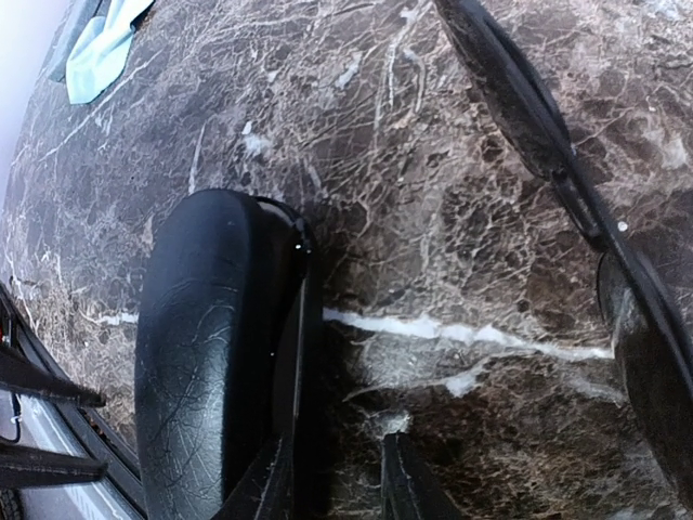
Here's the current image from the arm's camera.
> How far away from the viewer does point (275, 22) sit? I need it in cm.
about 14.5cm
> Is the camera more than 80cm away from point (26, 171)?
no
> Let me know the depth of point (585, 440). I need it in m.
about 0.074m
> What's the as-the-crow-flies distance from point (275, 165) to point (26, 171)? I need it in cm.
about 47.6cm
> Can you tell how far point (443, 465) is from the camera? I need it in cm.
about 9.3cm
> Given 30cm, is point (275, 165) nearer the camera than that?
yes
